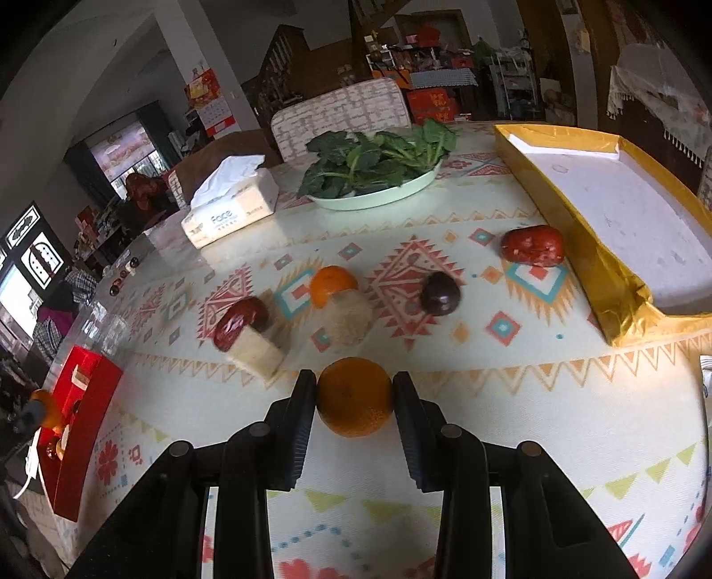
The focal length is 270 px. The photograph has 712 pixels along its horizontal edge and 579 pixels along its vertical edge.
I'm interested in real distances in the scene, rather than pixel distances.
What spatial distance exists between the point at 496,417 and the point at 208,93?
2814 mm

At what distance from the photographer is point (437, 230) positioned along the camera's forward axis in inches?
8.39

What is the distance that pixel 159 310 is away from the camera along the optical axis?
29.4 centimetres

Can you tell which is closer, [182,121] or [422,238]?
[422,238]

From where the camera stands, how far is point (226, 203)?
0.318 meters

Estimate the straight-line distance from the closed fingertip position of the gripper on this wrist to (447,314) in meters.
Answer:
0.067

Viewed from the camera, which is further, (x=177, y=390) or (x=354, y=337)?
(x=177, y=390)

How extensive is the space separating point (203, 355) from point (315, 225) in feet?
0.569

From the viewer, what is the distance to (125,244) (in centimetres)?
260.9

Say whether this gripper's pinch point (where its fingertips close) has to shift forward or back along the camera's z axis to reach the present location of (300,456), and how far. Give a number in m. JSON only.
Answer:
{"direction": "back", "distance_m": 0.052}

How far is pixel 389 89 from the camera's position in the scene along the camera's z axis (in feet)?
1.896

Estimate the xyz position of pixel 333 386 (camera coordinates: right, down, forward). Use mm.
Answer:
(-7, 32, 107)

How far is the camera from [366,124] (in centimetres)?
64.9

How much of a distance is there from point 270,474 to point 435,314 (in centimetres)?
12.1

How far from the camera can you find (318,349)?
173mm

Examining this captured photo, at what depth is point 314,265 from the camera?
0.770 feet

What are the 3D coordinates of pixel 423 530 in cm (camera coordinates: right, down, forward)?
(3.1, 9.7, 8.7)

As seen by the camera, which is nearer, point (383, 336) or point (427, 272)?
point (383, 336)

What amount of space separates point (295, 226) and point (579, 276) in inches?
10.94

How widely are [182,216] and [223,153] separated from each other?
28.3 cm

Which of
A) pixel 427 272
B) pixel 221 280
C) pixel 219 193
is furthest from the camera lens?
pixel 219 193

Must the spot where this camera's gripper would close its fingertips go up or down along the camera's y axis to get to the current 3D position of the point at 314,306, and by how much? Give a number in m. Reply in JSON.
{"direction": "up", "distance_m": 0.038}

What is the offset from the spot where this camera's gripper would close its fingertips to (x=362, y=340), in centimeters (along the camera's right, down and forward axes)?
(0.5, -1.6, 3.7)

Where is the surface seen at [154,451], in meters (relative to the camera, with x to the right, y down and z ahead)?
(-0.158, 0.115, 0.153)

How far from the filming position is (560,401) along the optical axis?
0.328 ft

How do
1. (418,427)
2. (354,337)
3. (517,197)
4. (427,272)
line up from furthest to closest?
(517,197) → (427,272) → (354,337) → (418,427)

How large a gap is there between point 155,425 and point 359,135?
1.217 feet
